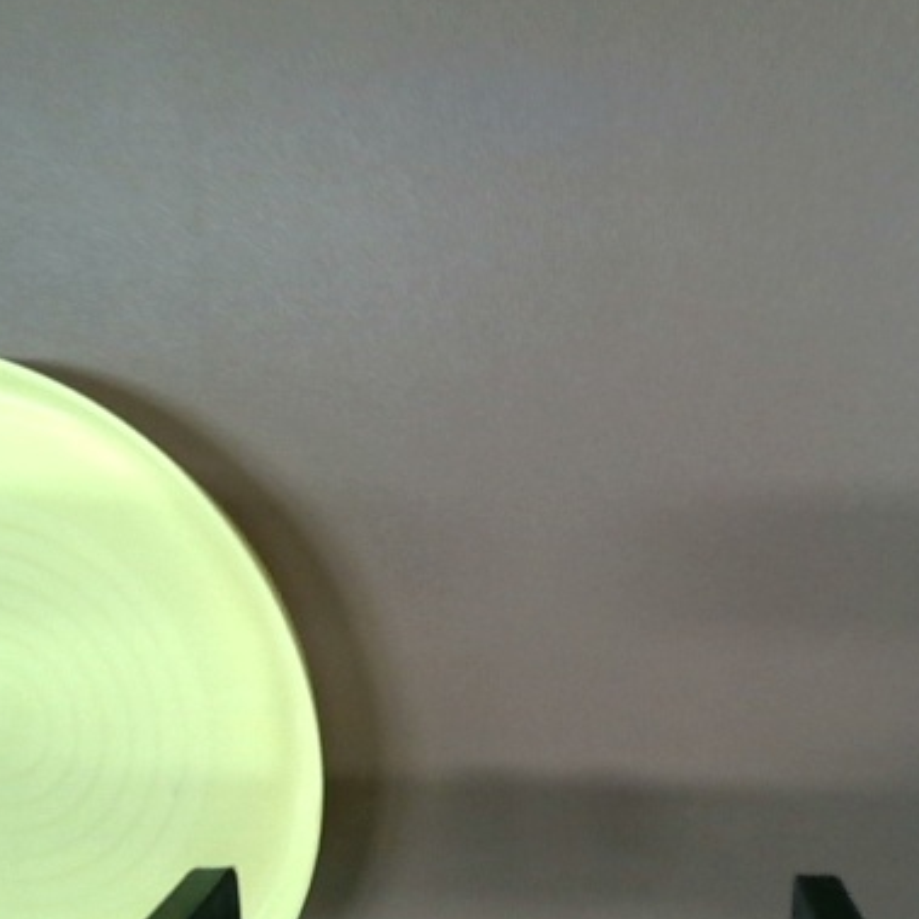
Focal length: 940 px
| remaining TCP advance to the yellow plate seen at 37,699 (cm) | 6.6 |
